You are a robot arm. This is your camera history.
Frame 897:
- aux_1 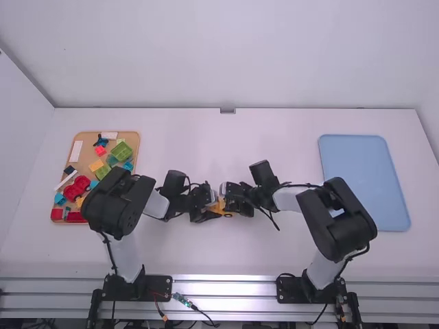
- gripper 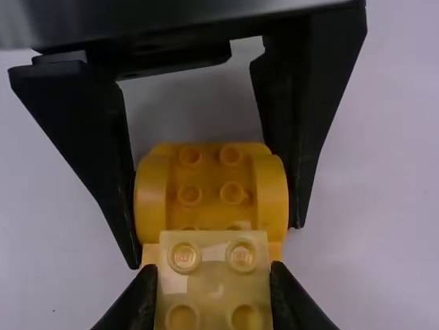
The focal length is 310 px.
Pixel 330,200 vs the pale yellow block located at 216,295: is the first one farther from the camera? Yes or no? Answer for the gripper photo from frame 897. yes
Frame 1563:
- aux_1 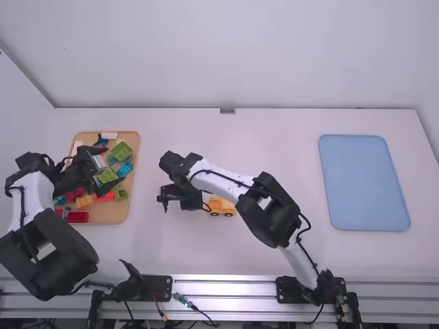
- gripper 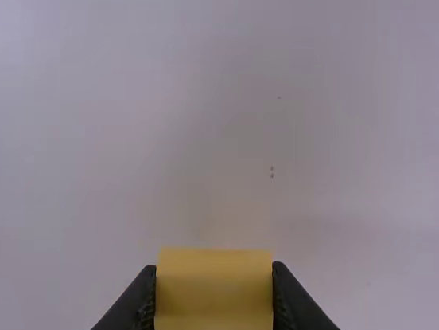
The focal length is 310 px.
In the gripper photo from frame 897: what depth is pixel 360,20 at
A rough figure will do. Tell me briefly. Roughly 78 millimeters from the viewpoint.
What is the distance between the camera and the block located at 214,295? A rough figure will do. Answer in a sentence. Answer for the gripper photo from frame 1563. The camera is 84 millimeters from the block located at 214,295.
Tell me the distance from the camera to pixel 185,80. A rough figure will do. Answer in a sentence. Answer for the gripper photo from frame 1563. It's roughly 122 millimeters from the lens.
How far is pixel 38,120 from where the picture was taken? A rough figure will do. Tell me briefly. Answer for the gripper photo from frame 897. 80 millimeters from the camera.
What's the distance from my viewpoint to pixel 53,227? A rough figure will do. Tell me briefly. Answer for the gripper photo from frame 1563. Depth: 143 millimeters.
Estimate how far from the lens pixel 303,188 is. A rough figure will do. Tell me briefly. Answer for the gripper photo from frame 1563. Maybe 133 millimeters.
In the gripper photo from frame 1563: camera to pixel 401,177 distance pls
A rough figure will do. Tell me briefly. 130 millimeters, roughly.
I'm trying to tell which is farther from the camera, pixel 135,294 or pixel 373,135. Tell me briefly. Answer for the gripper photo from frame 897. Looks like pixel 373,135.
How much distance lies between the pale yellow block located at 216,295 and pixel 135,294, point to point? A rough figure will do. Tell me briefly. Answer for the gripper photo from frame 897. Looks like 25 millimeters.
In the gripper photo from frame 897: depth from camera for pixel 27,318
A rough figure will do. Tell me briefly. Estimated at 123 millimeters.
